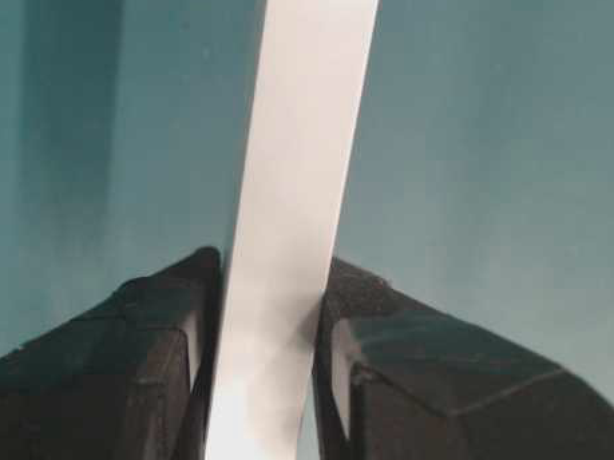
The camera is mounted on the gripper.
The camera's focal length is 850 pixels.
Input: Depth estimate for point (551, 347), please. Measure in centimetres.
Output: 33.1
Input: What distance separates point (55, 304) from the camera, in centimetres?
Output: 31.6
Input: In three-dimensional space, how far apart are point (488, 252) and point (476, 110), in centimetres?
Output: 5.2
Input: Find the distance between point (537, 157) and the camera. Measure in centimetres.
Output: 31.0
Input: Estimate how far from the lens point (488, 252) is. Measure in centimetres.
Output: 31.8
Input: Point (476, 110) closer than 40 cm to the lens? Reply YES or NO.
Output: YES
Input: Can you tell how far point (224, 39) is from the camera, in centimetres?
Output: 29.1
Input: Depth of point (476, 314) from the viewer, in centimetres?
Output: 32.9
